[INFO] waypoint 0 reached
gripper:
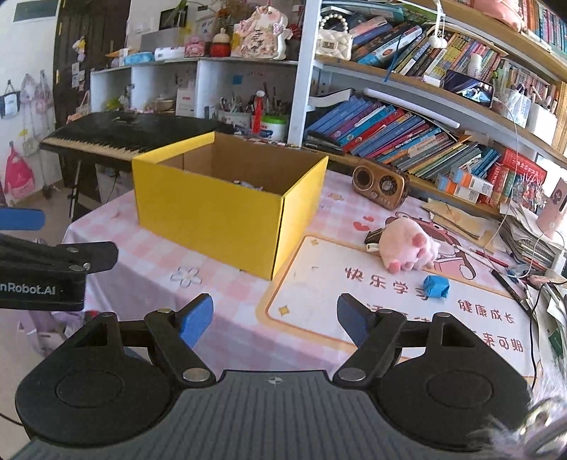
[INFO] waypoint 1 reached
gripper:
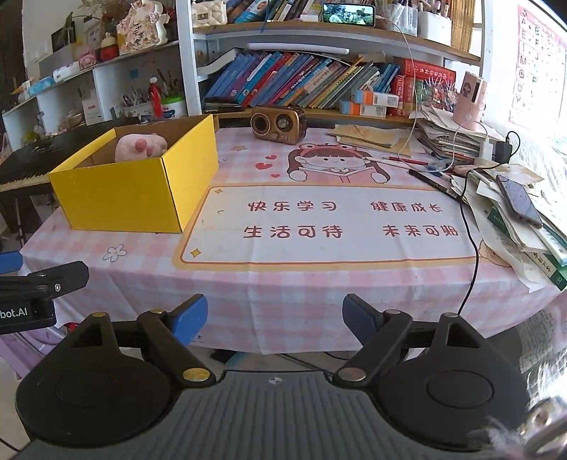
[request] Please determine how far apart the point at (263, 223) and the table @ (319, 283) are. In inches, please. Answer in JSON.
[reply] {"answer_in": 5.1}
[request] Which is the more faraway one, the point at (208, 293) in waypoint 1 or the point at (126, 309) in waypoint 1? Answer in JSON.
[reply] {"answer": "point at (126, 309) in waypoint 1"}
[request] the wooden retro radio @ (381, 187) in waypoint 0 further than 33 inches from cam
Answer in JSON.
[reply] {"answer": false}
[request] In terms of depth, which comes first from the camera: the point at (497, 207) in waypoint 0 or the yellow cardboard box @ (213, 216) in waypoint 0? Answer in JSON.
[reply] {"answer": "yellow cardboard box @ (213, 216) in waypoint 0"}
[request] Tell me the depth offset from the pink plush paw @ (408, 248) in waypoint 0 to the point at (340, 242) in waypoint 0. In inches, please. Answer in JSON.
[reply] {"answer_in": 3.2}
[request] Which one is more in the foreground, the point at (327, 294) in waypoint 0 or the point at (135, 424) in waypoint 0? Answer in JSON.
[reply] {"answer": "point at (135, 424) in waypoint 0"}
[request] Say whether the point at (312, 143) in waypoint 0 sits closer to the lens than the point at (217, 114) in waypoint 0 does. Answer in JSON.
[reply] {"answer": true}
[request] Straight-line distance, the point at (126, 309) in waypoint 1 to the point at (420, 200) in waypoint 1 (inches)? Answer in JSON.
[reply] {"answer_in": 20.8}
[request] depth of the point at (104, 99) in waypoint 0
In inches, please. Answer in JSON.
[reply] {"answer_in": 44.2}
